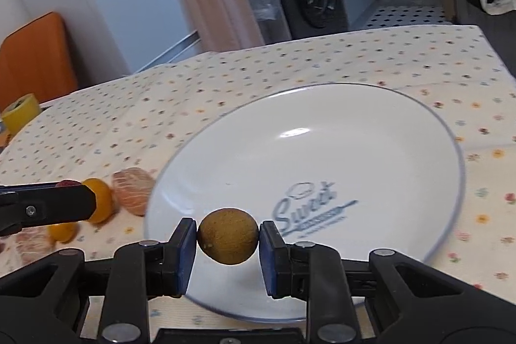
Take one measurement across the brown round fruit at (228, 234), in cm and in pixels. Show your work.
Actual span ~ 2.2 cm
Opposite edges: (228, 208), (228, 265)
Span in the image = 265 - 208 = 57 px
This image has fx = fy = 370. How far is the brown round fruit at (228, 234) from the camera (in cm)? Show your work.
Depth = focal length * actual span / span in the image = 370 * 2.2 / 57 = 14.3 cm
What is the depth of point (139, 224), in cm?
29.1
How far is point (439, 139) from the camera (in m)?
0.203
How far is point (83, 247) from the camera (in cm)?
28.9
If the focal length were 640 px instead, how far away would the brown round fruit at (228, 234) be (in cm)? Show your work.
Depth = focal length * actual span / span in the image = 640 * 2.2 / 57 = 24.7 cm
